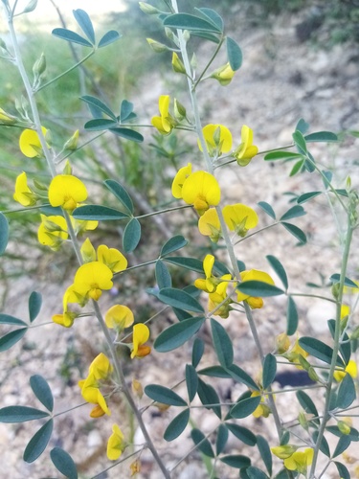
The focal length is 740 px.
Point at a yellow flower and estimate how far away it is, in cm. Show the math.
Location: (201, 191)
Edge pixels: (194, 172), (207, 209)
Size in pixels = √((207 - 194)² + (209 - 172)²) = 39 px
Actual size ≈ 1.4 cm
Depth = focal length · actual size / size in pixels = 740 · 1.4 / 39 = 26.6 cm
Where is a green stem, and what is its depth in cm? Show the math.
Location: (65, 72)
Edge pixels: (33, 92), (94, 52)
Size in pixels = √((94 - 33)² + (92 - 52)²) = 73 px
Actual size ≈ 3.0 cm
Depth = focal length · actual size / size in pixels = 740 · 3.0 / 73 = 30.4 cm
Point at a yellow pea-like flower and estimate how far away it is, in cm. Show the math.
Location: (66, 192)
Edge pixels: (49, 190), (86, 193)
Size in pixels = √((86 - 49)² + (193 - 190)²) = 37 px
Actual size ≈ 1.4 cm
Depth = focal length · actual size / size in pixels = 740 · 1.4 / 37 = 28.0 cm
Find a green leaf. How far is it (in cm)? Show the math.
Location: (190, 23)
Edge pixels: (165, 18), (220, 30)
Size in pixels = √((220 - 165)² + (30 - 18)²) = 56 px
Actual size ≈ 2.1 cm
Depth = focal length · actual size / size in pixels = 740 · 2.1 / 56 = 27.8 cm
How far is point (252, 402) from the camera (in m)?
0.289
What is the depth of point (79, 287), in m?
0.287
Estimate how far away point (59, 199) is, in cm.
28.4
